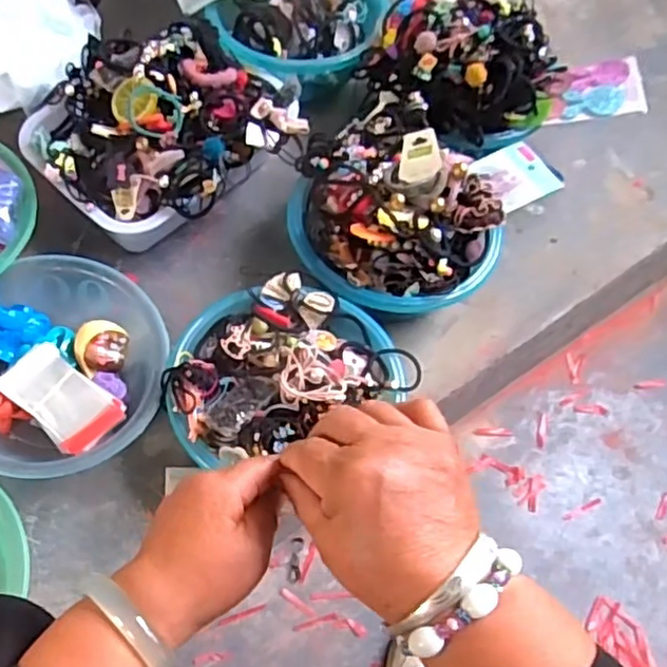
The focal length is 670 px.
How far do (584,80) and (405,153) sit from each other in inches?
11.52

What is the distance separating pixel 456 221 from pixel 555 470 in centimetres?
40.5

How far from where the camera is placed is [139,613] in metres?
0.295

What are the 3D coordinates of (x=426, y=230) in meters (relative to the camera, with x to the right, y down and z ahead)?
(0.083, -0.091, 0.714)

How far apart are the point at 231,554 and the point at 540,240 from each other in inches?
27.96

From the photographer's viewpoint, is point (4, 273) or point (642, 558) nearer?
point (4, 273)

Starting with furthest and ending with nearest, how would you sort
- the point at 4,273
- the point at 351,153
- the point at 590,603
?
the point at 590,603 > the point at 351,153 > the point at 4,273

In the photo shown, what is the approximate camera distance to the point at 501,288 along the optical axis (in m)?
0.866

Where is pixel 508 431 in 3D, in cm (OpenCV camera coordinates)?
(23.3, 14.7, 97.4)

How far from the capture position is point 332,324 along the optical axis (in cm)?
70.5

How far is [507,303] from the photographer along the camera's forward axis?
0.853 metres

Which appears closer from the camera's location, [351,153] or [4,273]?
[4,273]

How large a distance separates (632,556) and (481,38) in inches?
25.69

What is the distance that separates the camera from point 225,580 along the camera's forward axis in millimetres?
303

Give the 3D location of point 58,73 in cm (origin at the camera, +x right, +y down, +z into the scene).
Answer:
(-32.9, -29.6, 80.7)

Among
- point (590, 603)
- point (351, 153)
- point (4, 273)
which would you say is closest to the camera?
point (4, 273)

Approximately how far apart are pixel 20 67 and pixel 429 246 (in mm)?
504

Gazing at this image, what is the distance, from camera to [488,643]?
10.84 inches

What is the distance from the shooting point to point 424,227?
2.350 ft

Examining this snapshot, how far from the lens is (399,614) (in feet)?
0.944

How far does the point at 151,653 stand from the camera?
289 millimetres

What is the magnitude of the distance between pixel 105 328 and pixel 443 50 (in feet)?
1.584
